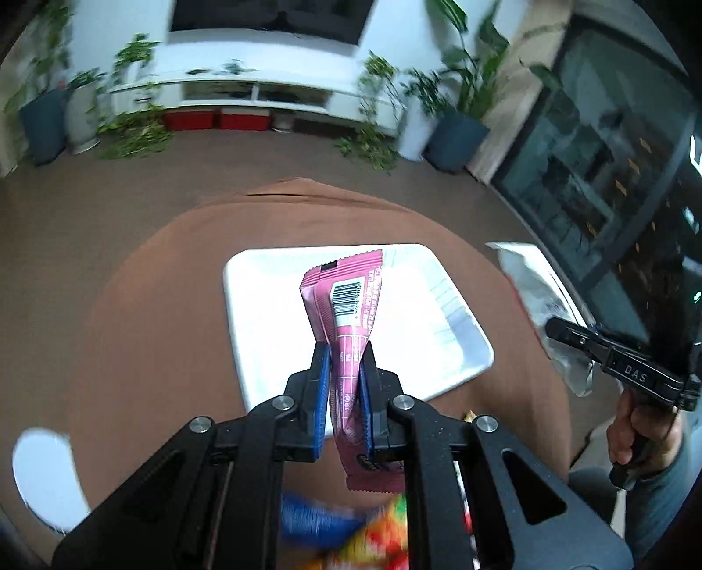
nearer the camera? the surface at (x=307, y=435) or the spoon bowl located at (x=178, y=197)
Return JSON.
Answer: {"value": null}
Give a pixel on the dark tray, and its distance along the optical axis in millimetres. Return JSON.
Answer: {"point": null, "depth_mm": null}
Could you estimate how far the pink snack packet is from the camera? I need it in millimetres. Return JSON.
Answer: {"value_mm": 118}
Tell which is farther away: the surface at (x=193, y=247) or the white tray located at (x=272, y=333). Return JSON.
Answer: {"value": "surface at (x=193, y=247)"}
